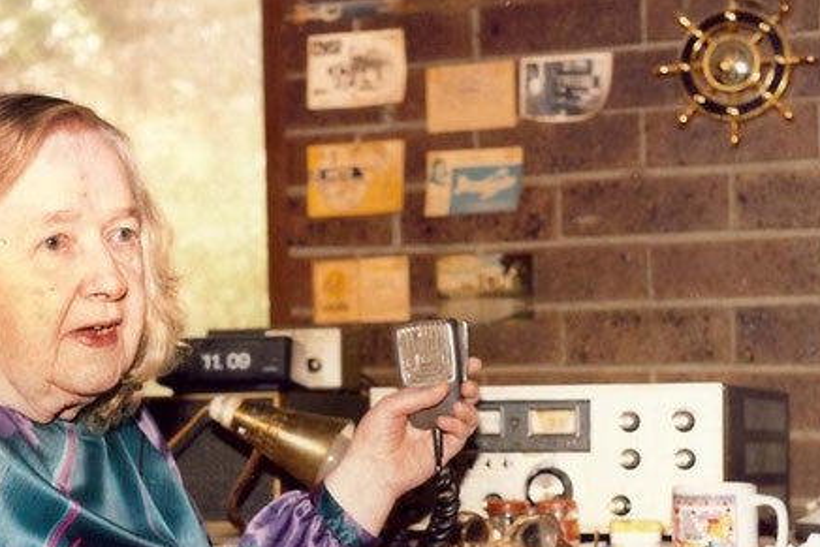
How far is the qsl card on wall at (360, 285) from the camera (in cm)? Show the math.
Opposite edges: (311, 290), (410, 290)
Actual size: about 20.3 cm
Apparent size = 410 - 311 = 99 px
Focal length: about 1410 px
Depth = focal length * actual size / apparent size = 1410 * 20.3 / 99 = 289.1 cm
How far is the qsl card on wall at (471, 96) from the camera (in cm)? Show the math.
Opposite edges: (425, 96), (517, 96)
Actual size: about 18.4 cm
Apparent size = 517 - 425 = 92 px
Depth = focal length * actual size / apparent size = 1410 * 18.4 / 92 = 282.0 cm
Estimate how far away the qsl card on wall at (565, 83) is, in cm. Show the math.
Opposite edges: (518, 87), (611, 87)
Actual size: about 18.2 cm
Apparent size = 611 - 518 = 93 px
Depth = focal length * actual size / apparent size = 1410 * 18.2 / 93 = 275.9 cm
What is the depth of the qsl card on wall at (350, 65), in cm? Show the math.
Opposite edges: (305, 70), (407, 70)
Actual size: about 20.8 cm
Apparent size = 407 - 305 = 102 px
Depth = focal length * actual size / apparent size = 1410 * 20.8 / 102 = 287.5 cm
